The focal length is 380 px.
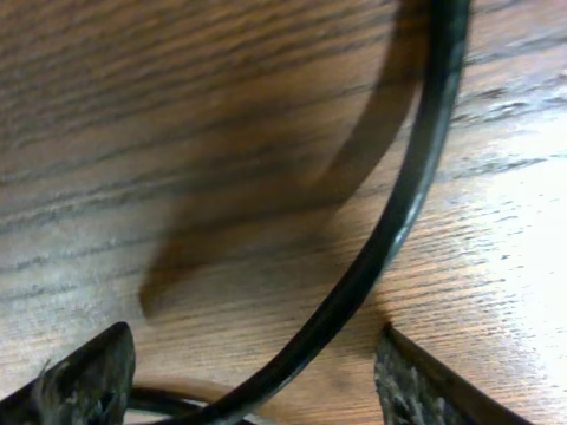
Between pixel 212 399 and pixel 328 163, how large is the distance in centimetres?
8.4

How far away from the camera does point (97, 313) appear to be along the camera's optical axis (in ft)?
0.324

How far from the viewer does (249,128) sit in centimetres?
7.2

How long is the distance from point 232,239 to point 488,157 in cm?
5.3

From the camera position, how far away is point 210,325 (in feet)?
0.325

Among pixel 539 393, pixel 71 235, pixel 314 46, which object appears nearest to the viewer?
pixel 314 46

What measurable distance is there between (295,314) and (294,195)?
0.034 m

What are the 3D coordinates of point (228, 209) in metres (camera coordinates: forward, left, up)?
(0.081, 0.012, 0.001)

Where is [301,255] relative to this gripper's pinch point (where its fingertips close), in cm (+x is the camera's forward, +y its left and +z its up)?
(-0.8, -1.1, 2.5)

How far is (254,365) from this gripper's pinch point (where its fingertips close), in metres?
0.014

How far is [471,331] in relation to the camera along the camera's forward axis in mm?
97

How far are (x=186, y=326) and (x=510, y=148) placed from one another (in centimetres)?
8.4

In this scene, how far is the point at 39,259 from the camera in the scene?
3.55 inches

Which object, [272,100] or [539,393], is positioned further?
[539,393]

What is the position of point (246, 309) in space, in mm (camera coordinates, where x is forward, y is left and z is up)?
(96, 9, -24)

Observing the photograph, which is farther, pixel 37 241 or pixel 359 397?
pixel 359 397

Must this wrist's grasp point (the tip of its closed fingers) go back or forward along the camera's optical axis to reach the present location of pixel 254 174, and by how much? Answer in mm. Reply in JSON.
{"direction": "back", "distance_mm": 18}

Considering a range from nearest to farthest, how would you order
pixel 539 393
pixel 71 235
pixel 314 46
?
pixel 314 46 → pixel 71 235 → pixel 539 393

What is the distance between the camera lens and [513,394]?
108 mm

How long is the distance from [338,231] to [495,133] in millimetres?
34

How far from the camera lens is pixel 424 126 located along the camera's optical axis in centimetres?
7.0

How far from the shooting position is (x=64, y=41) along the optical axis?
0.065m

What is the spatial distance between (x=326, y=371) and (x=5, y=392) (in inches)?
4.14

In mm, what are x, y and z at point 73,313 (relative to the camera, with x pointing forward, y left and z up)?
(99, 56, -27)

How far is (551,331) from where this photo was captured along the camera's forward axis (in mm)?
96

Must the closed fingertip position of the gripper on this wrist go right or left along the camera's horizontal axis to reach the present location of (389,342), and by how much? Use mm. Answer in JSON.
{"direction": "right", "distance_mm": 32}

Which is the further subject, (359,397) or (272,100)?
(359,397)
